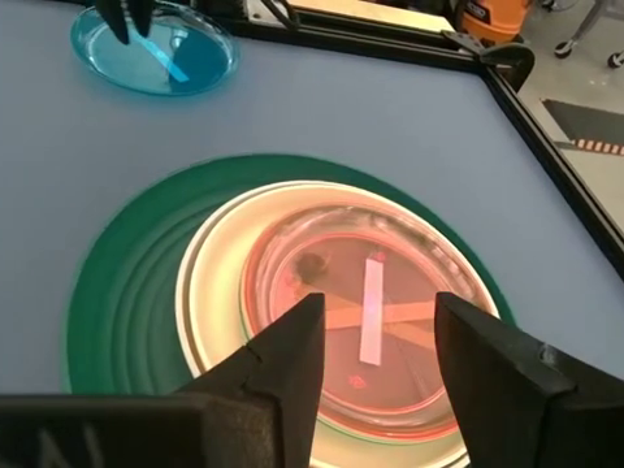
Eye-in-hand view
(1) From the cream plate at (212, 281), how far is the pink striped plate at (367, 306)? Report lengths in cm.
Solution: about 9.2 centimeters
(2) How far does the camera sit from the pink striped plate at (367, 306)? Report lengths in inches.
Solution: about 9.9 inches
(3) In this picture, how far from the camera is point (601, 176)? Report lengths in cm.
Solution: about 217.0 centimeters
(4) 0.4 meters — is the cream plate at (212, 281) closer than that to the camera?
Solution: yes
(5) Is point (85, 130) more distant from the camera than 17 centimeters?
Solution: yes
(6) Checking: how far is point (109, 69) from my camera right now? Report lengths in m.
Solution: about 0.408 meters
